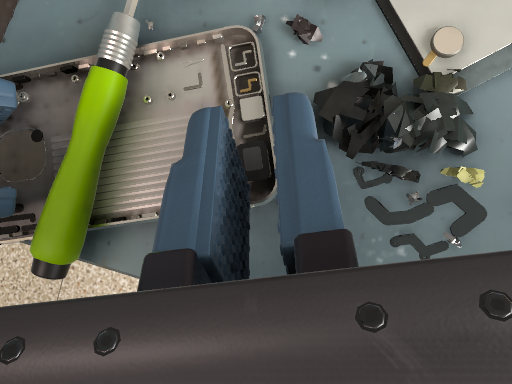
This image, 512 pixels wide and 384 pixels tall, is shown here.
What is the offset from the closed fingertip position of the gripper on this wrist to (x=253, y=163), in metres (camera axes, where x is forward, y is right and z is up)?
(0.026, -0.002, -0.003)

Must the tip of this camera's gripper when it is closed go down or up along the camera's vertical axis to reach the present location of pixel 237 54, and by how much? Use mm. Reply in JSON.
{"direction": "up", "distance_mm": 42}

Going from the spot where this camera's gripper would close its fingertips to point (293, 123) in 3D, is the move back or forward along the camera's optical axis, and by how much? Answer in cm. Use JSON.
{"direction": "back", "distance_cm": 2.6}

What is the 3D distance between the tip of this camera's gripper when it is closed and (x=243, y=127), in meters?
0.034

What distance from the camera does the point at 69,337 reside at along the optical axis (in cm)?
6.9

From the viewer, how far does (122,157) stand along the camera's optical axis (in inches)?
6.68

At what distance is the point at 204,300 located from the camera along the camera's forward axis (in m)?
0.068

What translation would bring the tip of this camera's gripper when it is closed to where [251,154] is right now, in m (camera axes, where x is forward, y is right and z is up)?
(0.026, -0.003, 0.000)

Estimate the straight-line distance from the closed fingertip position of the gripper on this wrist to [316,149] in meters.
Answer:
0.037

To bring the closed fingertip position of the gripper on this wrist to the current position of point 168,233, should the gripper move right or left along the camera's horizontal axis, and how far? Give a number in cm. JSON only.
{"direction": "left", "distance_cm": 2.0}

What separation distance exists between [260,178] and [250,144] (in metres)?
0.014

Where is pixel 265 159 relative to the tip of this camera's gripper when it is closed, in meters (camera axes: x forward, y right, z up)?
(0.025, 0.003, -0.002)

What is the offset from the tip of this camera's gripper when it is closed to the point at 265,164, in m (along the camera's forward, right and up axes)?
(0.025, 0.003, -0.004)

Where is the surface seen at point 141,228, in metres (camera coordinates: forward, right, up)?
(0.168, -0.048, -0.015)

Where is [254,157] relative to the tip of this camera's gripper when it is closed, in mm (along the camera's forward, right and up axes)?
(26, -2, -1)

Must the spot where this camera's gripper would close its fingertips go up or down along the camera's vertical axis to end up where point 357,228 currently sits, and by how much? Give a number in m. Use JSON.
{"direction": "down", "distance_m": 0.029}

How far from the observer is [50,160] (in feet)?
0.573

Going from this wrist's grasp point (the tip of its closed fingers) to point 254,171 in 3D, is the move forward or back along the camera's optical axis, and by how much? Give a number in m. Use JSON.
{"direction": "forward", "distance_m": 0.026}
